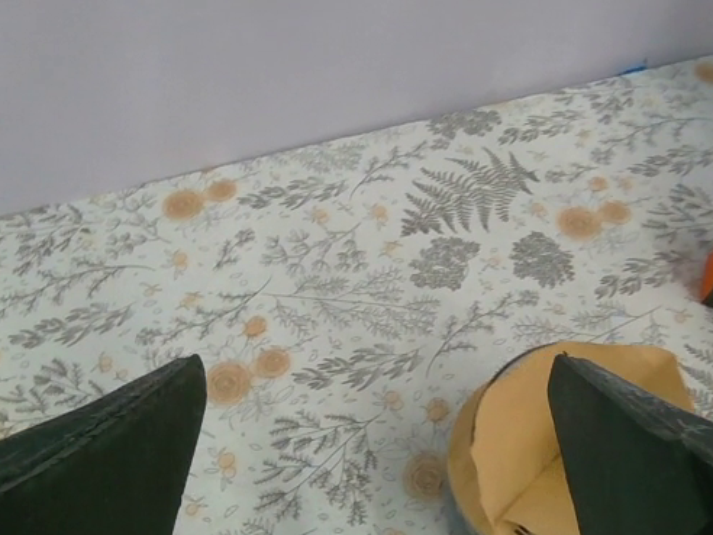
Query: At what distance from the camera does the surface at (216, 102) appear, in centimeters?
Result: 59.4 centimeters.
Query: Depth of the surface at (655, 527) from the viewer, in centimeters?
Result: 8.9 centimeters.
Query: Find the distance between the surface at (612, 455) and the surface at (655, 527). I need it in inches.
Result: 0.7 inches.
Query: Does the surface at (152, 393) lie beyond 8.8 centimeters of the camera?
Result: Yes.
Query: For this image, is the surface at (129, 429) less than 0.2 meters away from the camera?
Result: Yes.
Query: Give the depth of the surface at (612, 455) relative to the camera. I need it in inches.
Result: 4.2 inches.
